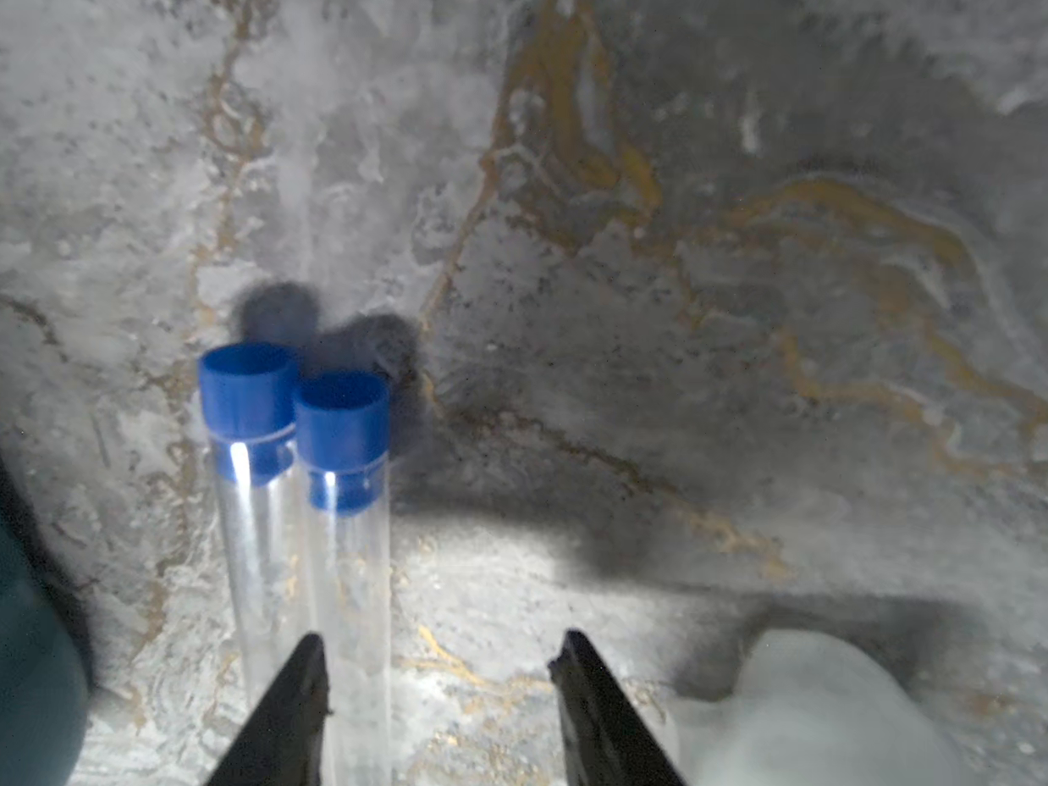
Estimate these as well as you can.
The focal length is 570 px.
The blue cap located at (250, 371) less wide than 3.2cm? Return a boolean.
True
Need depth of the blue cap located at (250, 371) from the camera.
88mm.
